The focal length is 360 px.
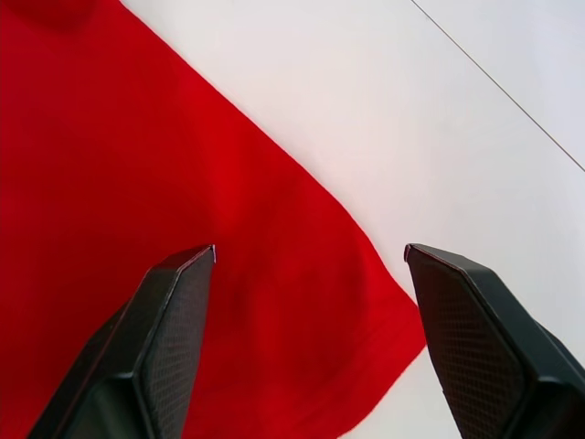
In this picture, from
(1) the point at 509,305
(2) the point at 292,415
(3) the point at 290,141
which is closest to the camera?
(1) the point at 509,305

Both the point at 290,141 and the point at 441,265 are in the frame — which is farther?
the point at 290,141

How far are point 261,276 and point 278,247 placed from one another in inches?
0.48

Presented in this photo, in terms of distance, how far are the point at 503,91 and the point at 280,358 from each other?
182 mm

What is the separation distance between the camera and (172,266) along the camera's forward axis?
2.92 inches

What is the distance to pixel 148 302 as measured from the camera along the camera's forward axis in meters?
0.065

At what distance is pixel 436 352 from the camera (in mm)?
84

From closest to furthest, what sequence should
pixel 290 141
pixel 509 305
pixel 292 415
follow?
pixel 509 305 → pixel 292 415 → pixel 290 141

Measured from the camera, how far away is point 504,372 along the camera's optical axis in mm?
59

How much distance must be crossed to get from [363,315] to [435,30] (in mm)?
159

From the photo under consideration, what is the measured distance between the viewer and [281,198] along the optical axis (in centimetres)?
12.8

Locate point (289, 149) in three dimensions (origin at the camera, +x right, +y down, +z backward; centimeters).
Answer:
(-0.2, -2.7, -14.4)

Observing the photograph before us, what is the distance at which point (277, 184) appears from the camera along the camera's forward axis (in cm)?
12.9

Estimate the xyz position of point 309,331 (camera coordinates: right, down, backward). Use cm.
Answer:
(0.5, 3.5, -10.8)

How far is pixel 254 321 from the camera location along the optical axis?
106 mm

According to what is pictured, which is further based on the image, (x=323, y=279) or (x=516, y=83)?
(x=516, y=83)

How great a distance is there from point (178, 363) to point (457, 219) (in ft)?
0.428

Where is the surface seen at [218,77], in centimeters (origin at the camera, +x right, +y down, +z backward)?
(-3.1, -5.8, -14.7)

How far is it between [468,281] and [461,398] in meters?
0.025

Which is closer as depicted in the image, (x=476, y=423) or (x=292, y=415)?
(x=476, y=423)

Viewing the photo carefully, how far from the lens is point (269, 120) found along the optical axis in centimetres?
14.7

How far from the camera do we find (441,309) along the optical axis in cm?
8.0
